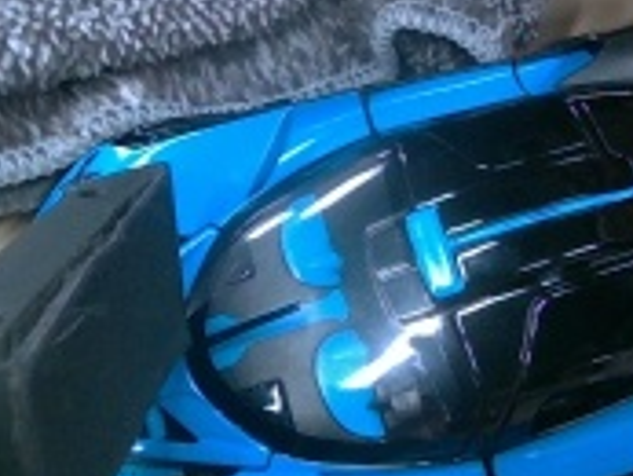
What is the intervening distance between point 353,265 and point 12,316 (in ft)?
0.155

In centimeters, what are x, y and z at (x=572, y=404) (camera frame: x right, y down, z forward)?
(3.1, 2.0, 9.6)

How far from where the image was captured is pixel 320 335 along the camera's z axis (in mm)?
102

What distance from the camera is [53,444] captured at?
6.8cm

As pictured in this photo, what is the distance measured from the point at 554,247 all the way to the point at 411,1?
2.05 inches

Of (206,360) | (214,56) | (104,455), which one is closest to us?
(104,455)

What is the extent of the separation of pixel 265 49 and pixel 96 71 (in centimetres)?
2.7

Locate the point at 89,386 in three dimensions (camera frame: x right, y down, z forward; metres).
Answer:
(-0.020, 0.013, 0.074)

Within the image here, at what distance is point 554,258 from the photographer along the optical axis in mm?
95

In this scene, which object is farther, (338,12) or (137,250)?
(338,12)

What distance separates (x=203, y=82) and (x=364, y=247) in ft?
0.143

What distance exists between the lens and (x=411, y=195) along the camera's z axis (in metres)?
0.102

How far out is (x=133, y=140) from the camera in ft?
0.375

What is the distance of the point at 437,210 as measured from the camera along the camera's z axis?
0.324ft

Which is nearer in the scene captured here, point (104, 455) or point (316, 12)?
point (104, 455)

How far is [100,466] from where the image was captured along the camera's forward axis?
0.077 m

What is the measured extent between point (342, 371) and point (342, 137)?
34 millimetres

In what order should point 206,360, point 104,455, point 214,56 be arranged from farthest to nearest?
point 214,56 > point 206,360 > point 104,455

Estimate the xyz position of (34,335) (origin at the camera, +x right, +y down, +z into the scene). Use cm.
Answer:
(-2.2, 0.7, 6.6)

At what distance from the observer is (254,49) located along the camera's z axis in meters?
0.130

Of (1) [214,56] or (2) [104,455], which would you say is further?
(1) [214,56]

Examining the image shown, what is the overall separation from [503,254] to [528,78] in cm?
3.5

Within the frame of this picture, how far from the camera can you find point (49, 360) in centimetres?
6.7
